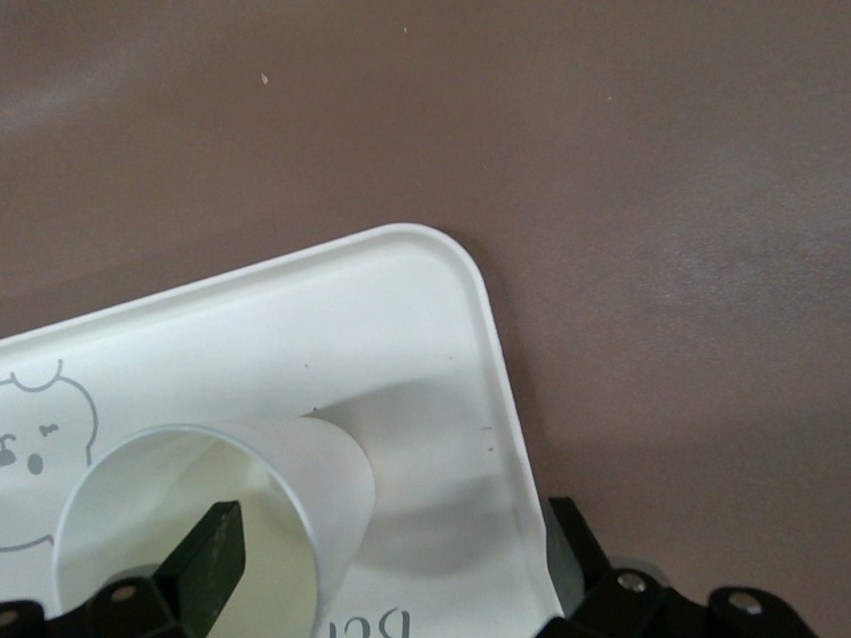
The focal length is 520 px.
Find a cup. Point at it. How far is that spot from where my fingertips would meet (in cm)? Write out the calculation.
Where the fingertips would meet: pixel (394, 508), depth: about 16.4 cm
Cup: pixel (297, 475), depth: about 14.2 cm
Ahead = object depth - fingertip depth = 14.2 - 16.4 = -2.2 cm
Right of the fingertips: about -2.6 cm
Down from the fingertips: about -1.7 cm
Distance = sqrt(ahead^2 + right^2 + down^2) = sqrt((-2.2)^2 + (-2.6)^2 + (-1.7)^2) = 3.8 cm
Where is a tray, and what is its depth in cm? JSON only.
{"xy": [364, 331], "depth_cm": 21.0}
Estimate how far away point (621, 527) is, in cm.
19.3
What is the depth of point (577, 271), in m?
0.199
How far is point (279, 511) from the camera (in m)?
0.211
